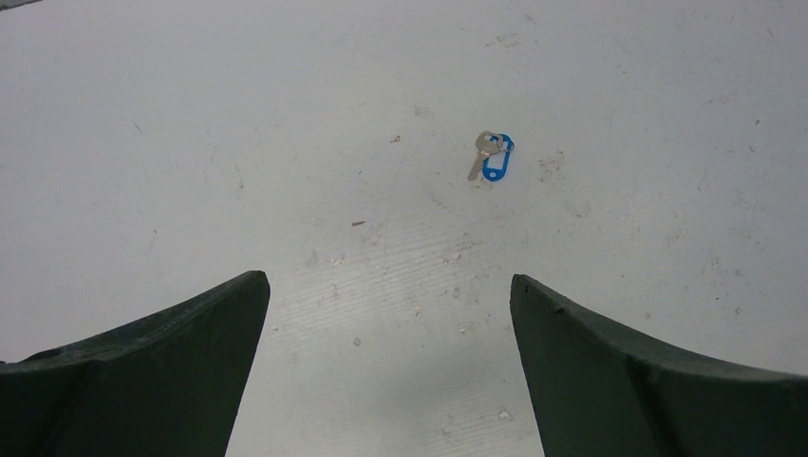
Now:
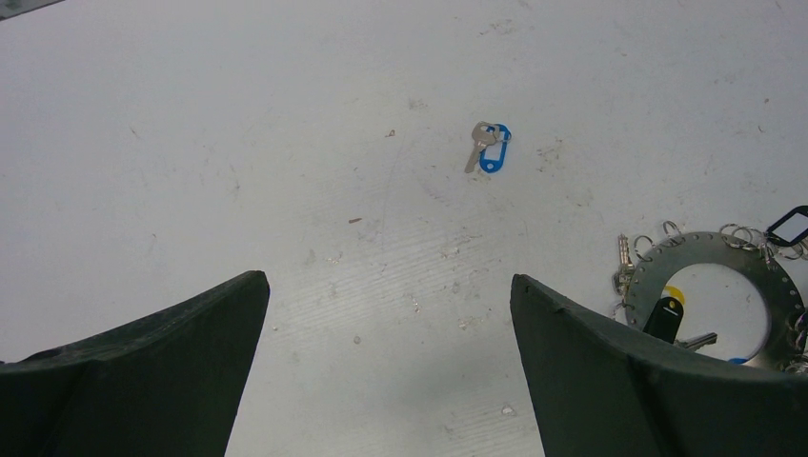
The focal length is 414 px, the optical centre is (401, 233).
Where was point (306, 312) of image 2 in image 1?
[307, 313]
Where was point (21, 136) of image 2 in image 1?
[21, 127]
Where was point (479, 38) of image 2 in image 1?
[485, 50]
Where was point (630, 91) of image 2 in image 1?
[629, 108]
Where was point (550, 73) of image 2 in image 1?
[552, 87]
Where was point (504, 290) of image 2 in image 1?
[504, 296]
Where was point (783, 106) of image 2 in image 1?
[773, 127]
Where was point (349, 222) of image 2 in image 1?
[352, 225]
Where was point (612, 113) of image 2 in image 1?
[611, 128]
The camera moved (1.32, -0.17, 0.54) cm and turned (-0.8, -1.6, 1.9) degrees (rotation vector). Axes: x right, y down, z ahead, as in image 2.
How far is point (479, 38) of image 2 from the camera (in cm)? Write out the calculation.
Match in image 1: (485, 50)
Lens distortion: small
Corrected for the turn = (485, 50) rotated by (0.8, 1.6, -1.9) degrees = (491, 39)
Disparity in x = 491 - 479 = 12 px
Pixels from centre = 491 - 401 = 90 px
Depth = (focal length * move right - pixels from centre * move ahead) / disparity = (414 * 1.32 - 90 * 0.54) / 12 = (546.48 - 48.6) / 12 = 497.88 / 12 = 41.5 cm
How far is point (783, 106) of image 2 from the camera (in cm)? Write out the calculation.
Match in image 1: (773, 127)
Lens distortion: small
Corrected for the turn = (773, 127) rotated by (0.8, 1.6, -1.9) degrees = (792, 105)
Disparity in x = 792 - 783 = 9 px, too small to triangulate
Depth ≈ 37.3 cm
